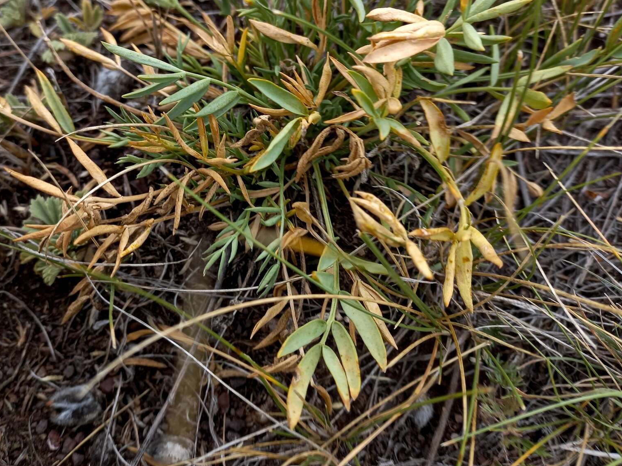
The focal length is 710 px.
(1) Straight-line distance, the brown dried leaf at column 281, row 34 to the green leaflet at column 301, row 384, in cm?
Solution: That's roughly 10.8 cm.
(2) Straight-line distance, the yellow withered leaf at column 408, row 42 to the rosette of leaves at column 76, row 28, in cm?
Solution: That's roughly 15.1 cm.
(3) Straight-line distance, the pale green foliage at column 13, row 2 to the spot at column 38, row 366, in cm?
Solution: That's roughly 14.5 cm.
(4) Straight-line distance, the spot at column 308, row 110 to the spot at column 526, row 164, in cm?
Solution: That's roughly 9.9 cm.
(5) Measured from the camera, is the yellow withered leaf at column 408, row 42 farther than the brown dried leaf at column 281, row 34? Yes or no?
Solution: no
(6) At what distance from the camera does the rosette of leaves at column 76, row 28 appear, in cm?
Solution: The rosette of leaves at column 76, row 28 sits about 28.8 cm away.
